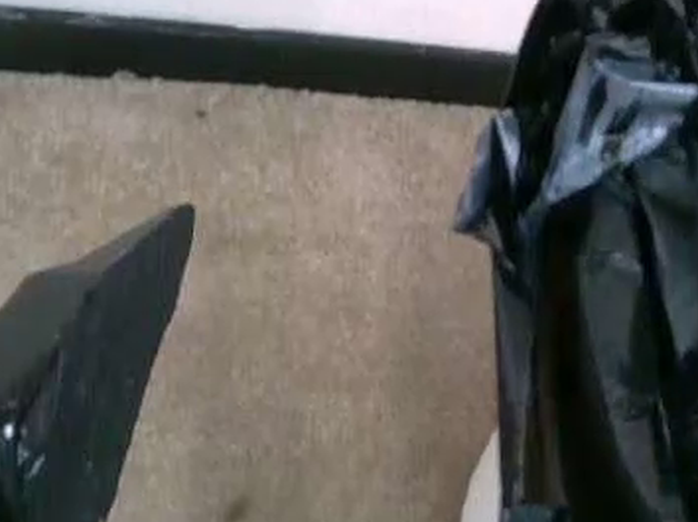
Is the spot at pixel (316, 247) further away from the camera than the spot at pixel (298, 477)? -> Yes
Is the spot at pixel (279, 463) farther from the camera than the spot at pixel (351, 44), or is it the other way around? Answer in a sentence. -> Looking at the spot at pixel (279, 463) and the spot at pixel (351, 44), the one further back is the spot at pixel (351, 44).
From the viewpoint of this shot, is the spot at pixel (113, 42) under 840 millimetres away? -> Yes
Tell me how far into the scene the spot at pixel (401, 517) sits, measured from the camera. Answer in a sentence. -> Looking through the camera, the spot at pixel (401, 517) is about 474 millimetres away.
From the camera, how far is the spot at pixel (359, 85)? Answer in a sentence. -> Along the camera's viewing axis, the spot at pixel (359, 85) is 635 millimetres out.
